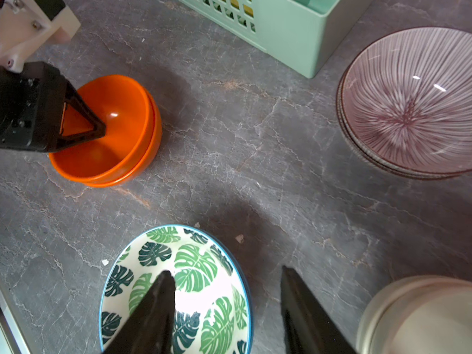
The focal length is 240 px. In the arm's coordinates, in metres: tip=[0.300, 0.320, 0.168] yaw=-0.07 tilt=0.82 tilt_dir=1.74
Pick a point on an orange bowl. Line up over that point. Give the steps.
Orange bowl: pixel (100, 161)
Going straight down, the gripper lands at: (261, 255)
Error right in the picture ≈ -0.173 m
Error up in the picture ≈ 0.089 m
Picture right, in the arm's axes = (cos(yaw), sin(yaw)) = (cos(-0.07), sin(-0.07)) = (0.998, -0.070)
Picture up, in the arm's axes = (-sin(yaw), cos(yaw)) = (0.070, 0.998)
Move = error right × picture right + error up × picture up = -0.173 × (0.998, -0.070) + 0.089 × (0.070, 0.998) = (-0.166, 0.101) m
New position = tip + move = (0.300, 0.320) + (-0.166, 0.101) = (0.134, 0.421) m
Distance to move = √((-0.166)² + 0.101²) = 0.194 m
Lined up already (within 0.02 m)? 0.194 ≥ 0.02, so no
